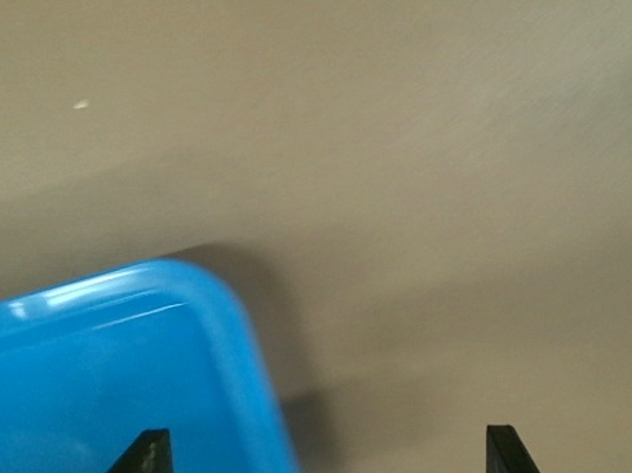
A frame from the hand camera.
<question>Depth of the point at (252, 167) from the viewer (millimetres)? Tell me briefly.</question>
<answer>The point at (252, 167) has a depth from the camera of 244 millimetres.</answer>
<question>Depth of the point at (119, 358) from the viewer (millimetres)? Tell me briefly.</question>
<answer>The point at (119, 358) has a depth from the camera of 254 millimetres.</answer>
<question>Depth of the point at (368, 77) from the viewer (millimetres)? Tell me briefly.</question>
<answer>The point at (368, 77) has a depth from the camera of 237 millimetres.</answer>
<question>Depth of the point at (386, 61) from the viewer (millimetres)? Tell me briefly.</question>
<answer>The point at (386, 61) has a depth from the camera of 235 millimetres.</answer>
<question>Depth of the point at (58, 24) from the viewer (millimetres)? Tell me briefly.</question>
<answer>The point at (58, 24) has a depth from the camera of 243 millimetres.</answer>
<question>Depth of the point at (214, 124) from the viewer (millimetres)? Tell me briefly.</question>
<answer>The point at (214, 124) has a depth from the camera of 243 millimetres.</answer>
